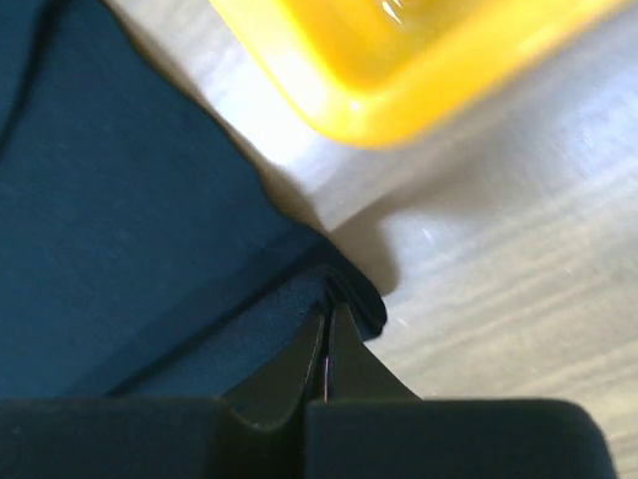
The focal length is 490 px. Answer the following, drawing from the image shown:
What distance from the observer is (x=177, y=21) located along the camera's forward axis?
0.161 meters

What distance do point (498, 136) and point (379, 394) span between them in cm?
10.2

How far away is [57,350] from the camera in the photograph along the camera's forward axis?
0.250 metres

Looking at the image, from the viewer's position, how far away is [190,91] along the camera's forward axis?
0.561 feet

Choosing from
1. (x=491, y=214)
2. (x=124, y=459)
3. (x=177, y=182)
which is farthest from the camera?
(x=177, y=182)

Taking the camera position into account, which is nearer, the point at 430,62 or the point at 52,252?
the point at 430,62

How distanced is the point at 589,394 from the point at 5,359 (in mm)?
285

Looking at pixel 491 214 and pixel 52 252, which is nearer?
pixel 491 214

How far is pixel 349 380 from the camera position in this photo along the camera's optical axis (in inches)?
3.45

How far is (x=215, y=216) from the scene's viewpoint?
0.190 m

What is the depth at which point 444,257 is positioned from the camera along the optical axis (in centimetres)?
17.4

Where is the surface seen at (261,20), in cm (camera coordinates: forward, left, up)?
(9.1, 1.0, 4.0)

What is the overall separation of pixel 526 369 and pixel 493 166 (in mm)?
87

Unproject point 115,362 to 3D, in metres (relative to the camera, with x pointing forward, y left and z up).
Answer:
(0.244, 0.100, -0.061)

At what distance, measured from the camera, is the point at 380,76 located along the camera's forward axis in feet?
0.306

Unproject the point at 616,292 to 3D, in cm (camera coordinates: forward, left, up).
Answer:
(16.3, -10.4, -1.9)

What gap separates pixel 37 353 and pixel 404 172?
0.694 ft

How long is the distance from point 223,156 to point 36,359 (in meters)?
0.166

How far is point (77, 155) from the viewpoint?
0.193 m

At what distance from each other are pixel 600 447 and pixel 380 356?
0.177 metres

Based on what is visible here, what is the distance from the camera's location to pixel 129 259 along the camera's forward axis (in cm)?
21.1

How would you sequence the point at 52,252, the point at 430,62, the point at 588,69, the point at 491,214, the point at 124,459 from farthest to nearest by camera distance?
1. the point at 52,252
2. the point at 491,214
3. the point at 588,69
4. the point at 430,62
5. the point at 124,459

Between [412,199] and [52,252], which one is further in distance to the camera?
[52,252]
